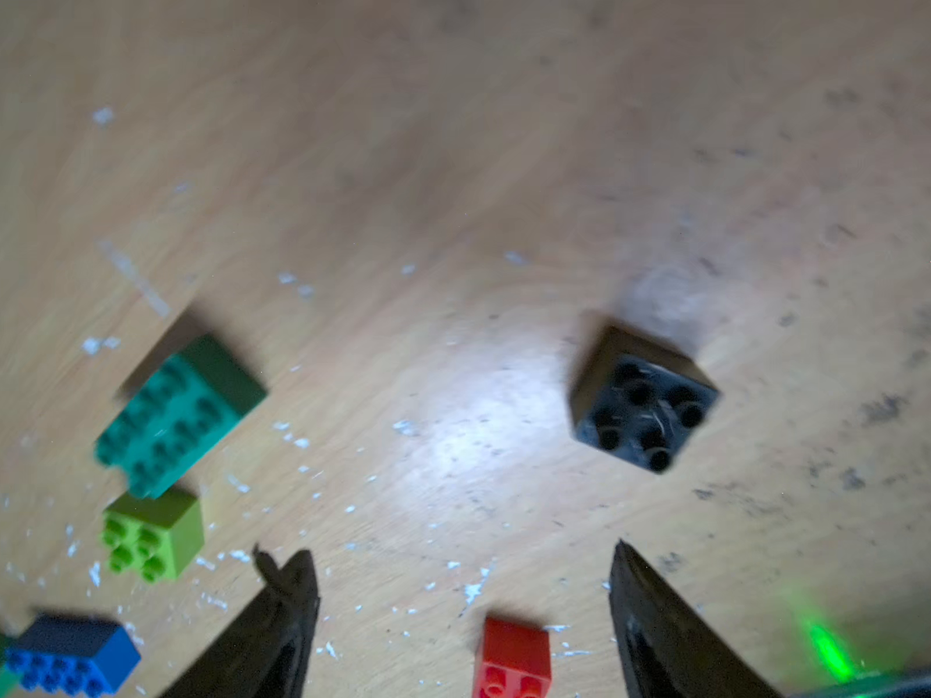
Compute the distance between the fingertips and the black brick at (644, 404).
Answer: 6.8 cm
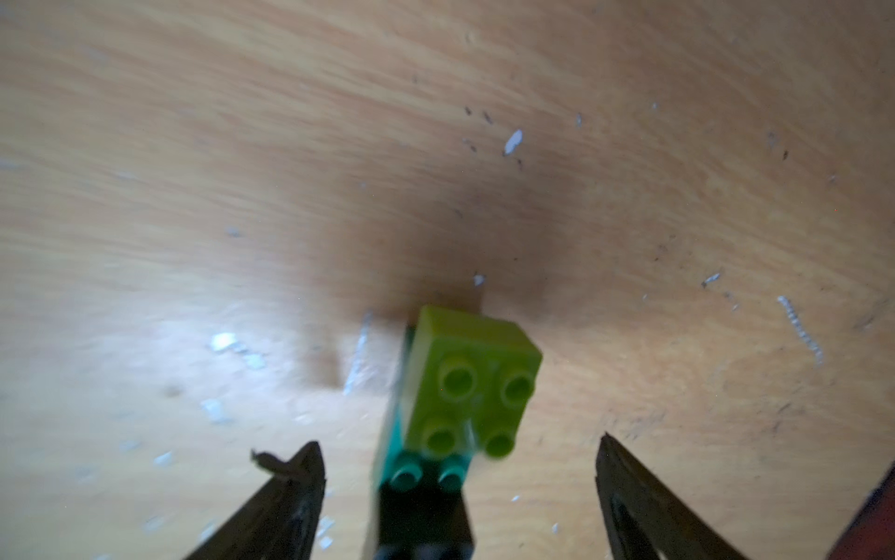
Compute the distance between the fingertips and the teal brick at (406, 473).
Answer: 2.1 cm
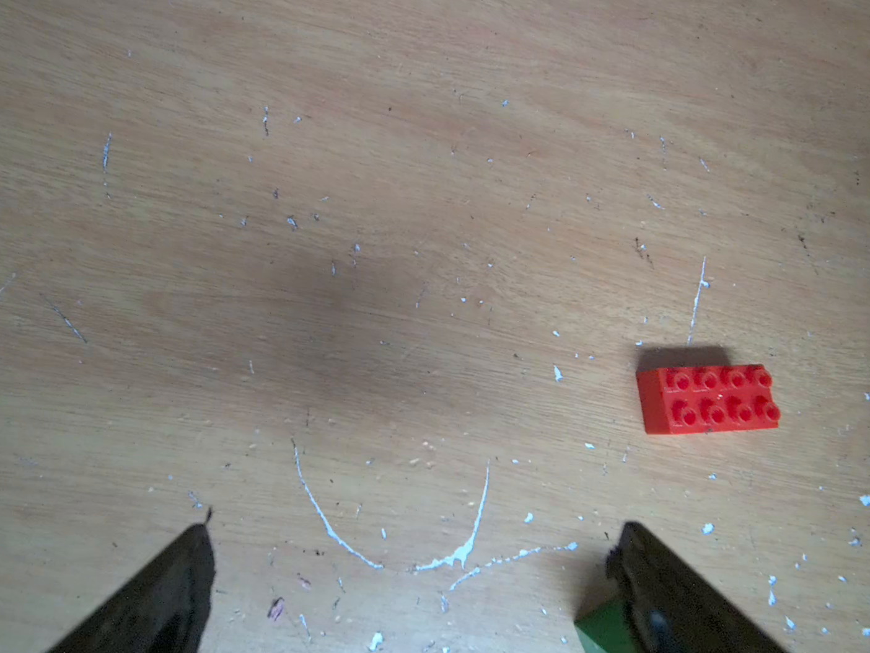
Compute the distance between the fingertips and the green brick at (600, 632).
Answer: 15.8 cm
